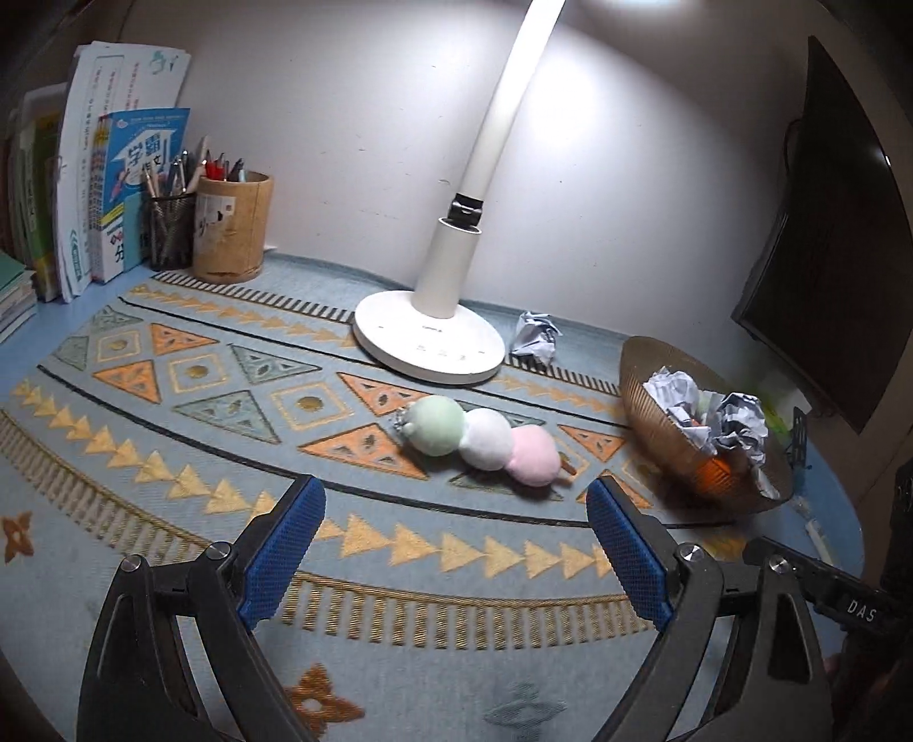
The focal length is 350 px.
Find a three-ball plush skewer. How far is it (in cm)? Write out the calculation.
Pixel: (485, 440)
Endpoints: (480, 469), (497, 412)
Apparent span = √((497 − 480)² + (469 − 412)²) = 59 px
Physical span ≈ 4.2 cm
Depth = focal length × physical span ÷ apparent span = 350 × 4.2 ÷ 59 = 24.9 cm
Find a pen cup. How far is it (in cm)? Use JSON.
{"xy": [231, 229], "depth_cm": 29.4}
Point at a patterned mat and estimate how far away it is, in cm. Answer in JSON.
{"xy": [229, 457], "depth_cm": 17.9}
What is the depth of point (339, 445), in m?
0.218
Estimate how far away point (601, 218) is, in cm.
37.7
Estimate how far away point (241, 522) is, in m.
0.151
